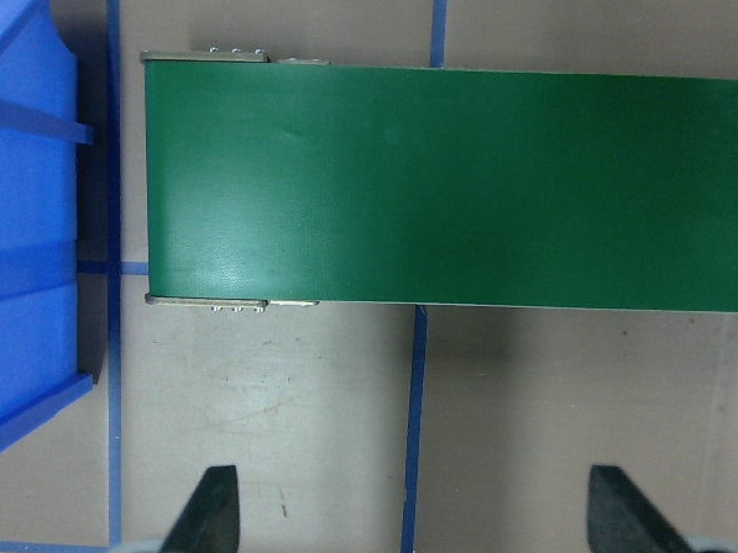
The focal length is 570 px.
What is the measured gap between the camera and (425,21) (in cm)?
42.2

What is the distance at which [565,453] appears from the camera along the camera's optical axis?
18.27 inches

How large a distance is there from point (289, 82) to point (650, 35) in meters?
0.272

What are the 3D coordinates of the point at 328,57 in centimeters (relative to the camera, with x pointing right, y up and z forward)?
(-3.0, 16.3, 42.5)

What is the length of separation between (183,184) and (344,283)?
0.122m

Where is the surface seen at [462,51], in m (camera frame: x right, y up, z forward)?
(0.070, 0.168, 0.424)

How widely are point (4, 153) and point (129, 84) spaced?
0.395 feet

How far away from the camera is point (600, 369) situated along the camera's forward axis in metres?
0.455

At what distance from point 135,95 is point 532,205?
0.301 metres

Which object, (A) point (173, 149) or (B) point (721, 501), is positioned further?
(B) point (721, 501)

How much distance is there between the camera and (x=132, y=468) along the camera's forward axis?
0.467 m

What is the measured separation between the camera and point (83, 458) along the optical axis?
1.530 feet

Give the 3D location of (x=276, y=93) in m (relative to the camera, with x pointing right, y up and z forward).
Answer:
(-0.059, 0.116, 0.363)

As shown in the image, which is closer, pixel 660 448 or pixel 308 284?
pixel 308 284

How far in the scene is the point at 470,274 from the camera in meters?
0.376

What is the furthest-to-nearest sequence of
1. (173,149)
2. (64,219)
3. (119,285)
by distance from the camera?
(119,285), (64,219), (173,149)

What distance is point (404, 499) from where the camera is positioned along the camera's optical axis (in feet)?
1.539

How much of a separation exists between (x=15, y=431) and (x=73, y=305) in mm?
113

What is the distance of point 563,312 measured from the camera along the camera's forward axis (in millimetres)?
449

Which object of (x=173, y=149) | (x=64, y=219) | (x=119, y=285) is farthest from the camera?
(x=119, y=285)

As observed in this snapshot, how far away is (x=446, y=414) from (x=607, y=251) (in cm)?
18.0

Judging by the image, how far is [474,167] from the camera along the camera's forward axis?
1.211 ft
